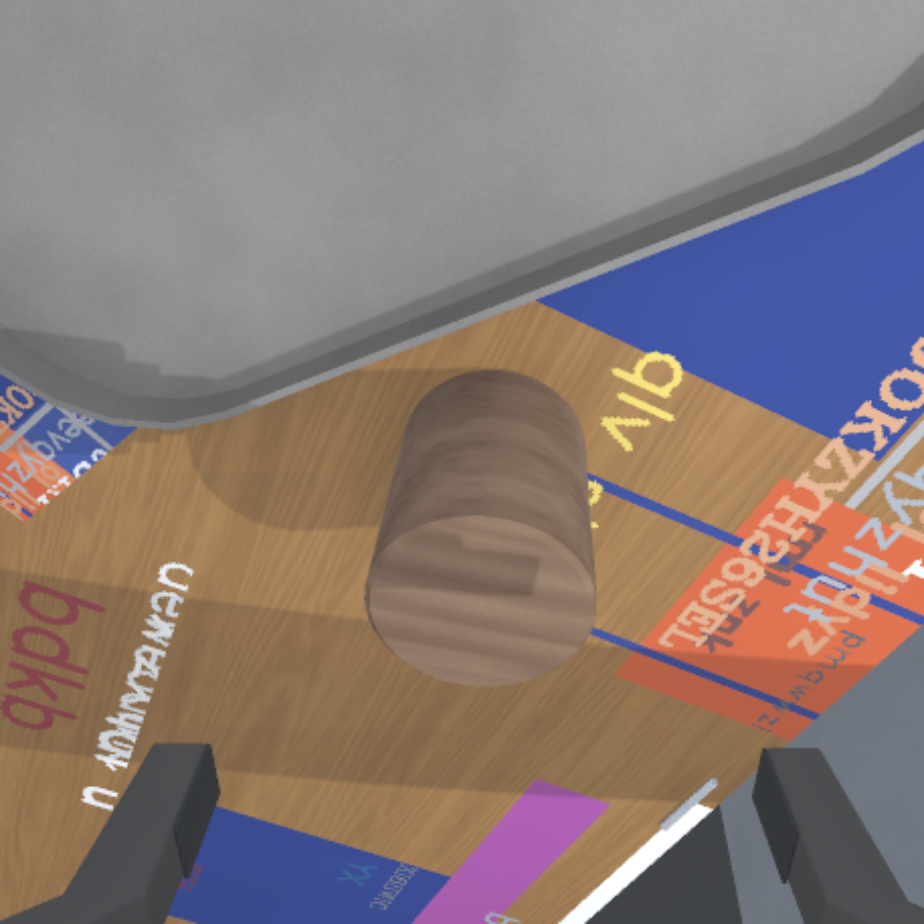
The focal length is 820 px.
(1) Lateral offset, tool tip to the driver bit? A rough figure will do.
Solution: 3 in to the right
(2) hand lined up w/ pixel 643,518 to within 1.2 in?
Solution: No
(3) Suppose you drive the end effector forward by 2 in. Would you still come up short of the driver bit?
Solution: Yes
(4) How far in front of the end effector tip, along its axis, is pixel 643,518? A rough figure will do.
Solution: About 4 in
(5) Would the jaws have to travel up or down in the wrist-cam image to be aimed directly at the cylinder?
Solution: Up
